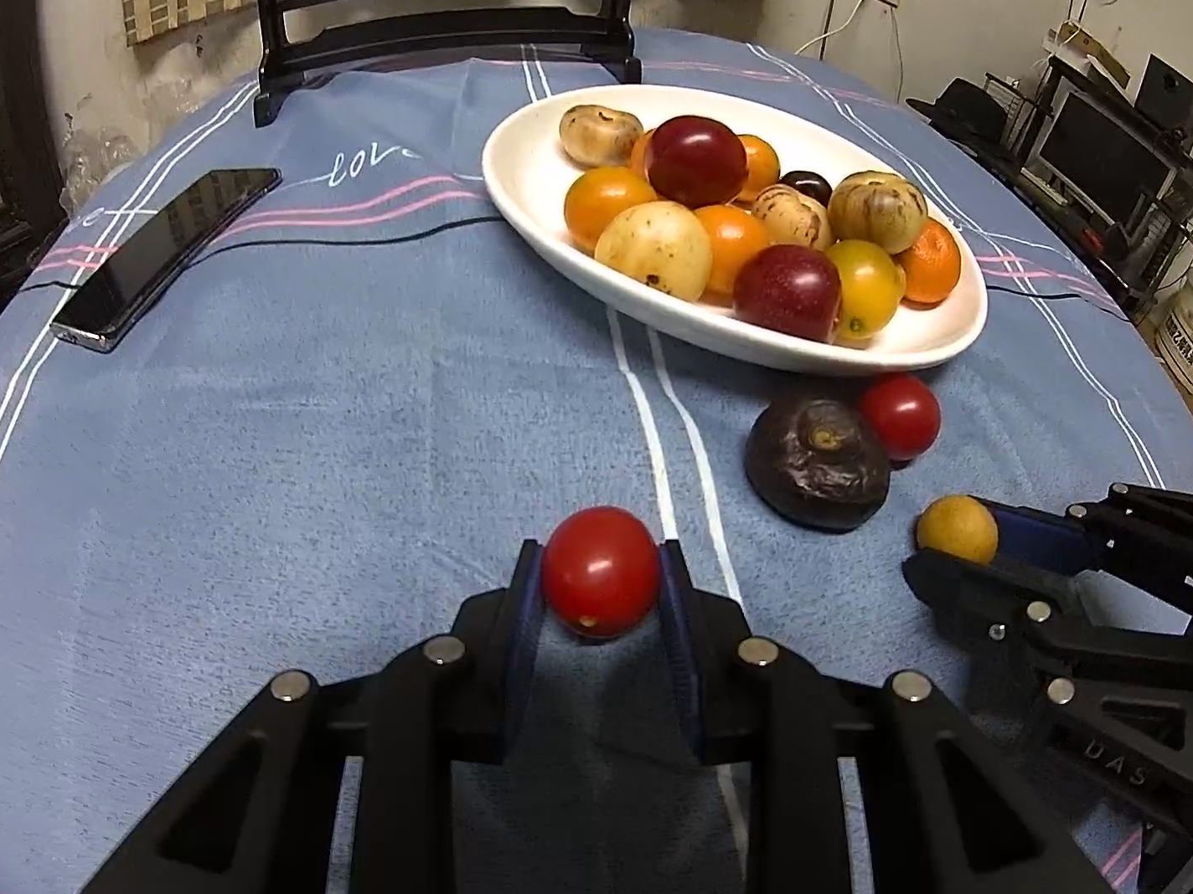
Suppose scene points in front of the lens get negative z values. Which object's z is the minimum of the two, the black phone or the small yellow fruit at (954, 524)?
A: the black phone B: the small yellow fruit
A
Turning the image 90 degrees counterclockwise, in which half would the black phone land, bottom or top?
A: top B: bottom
B
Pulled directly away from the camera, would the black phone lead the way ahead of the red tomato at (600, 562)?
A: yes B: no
A
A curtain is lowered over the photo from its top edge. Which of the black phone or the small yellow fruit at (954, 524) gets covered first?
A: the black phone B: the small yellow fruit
A
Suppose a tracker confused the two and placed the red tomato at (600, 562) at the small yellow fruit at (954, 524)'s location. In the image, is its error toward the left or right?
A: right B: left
A
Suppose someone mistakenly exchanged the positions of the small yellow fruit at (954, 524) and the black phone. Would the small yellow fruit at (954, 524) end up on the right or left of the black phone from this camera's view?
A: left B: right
A
